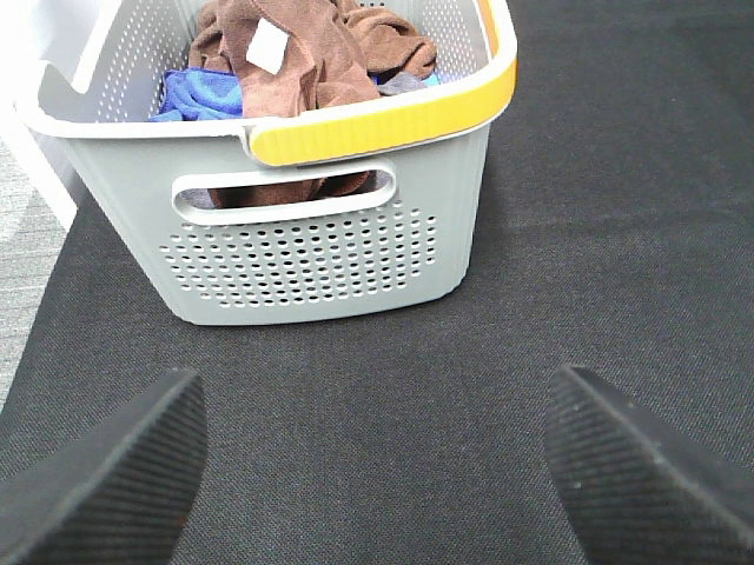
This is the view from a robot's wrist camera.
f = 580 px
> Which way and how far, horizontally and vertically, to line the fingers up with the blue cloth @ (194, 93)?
The move is 6 inches left and 1 inch up.
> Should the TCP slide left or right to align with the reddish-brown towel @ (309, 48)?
Going by the photo, left.
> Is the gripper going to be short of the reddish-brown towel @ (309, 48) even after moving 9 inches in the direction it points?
yes
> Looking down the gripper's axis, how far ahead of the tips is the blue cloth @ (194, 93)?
Still 16 inches.
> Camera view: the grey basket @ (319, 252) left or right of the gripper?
The answer is left.
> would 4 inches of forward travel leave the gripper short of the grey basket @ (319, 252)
yes
